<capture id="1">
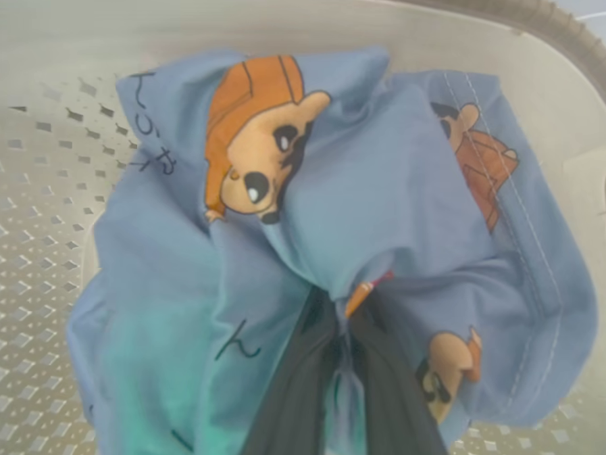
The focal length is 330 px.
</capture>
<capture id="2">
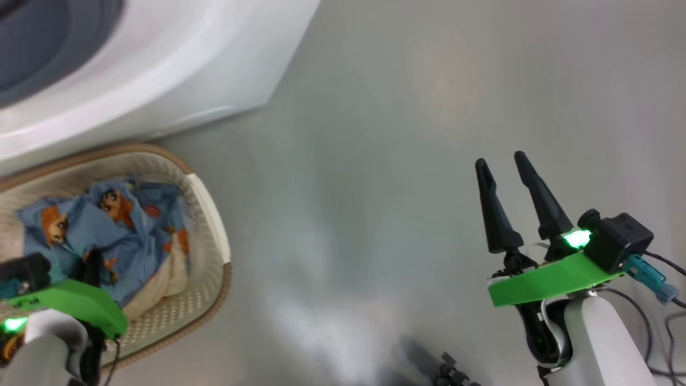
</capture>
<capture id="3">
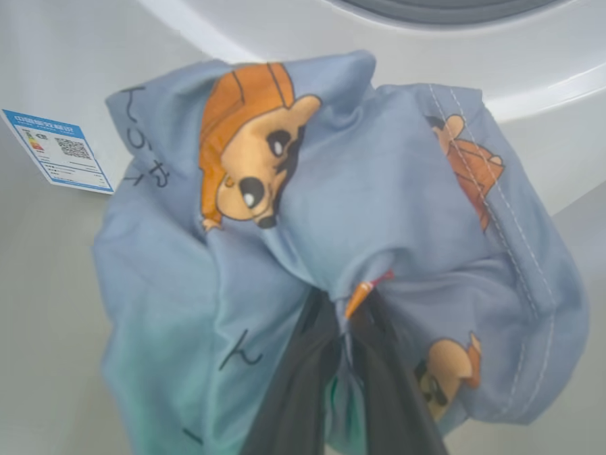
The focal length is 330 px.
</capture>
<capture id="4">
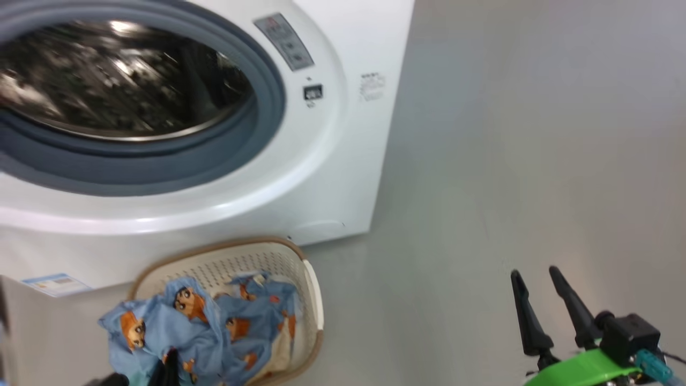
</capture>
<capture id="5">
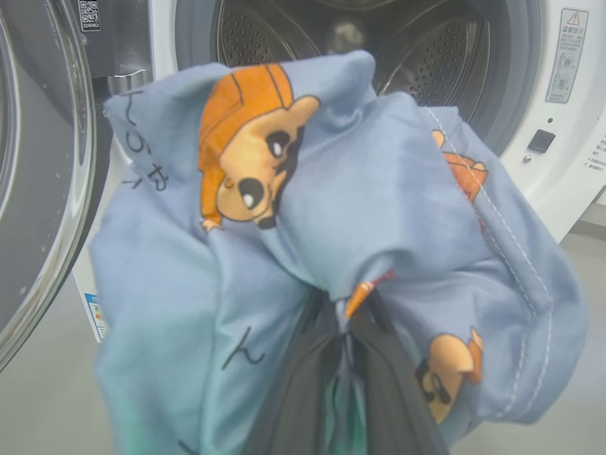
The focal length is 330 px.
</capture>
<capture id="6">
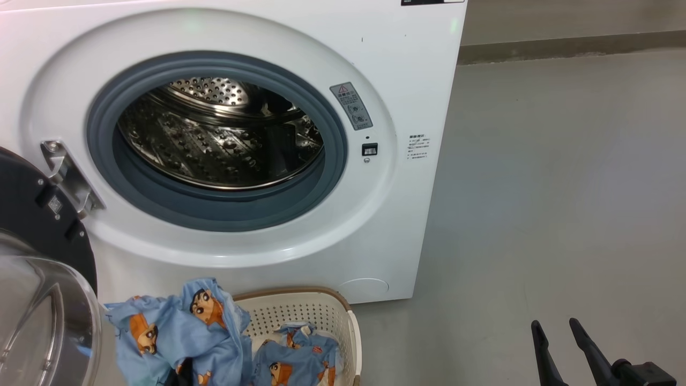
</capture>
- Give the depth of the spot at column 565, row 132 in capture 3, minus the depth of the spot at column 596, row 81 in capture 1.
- 13.4 centimeters
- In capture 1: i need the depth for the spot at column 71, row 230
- 18.1 centimeters
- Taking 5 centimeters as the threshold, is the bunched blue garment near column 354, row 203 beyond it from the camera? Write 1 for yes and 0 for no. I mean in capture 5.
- 1
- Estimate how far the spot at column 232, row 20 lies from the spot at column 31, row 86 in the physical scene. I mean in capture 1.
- 7.2 centimeters
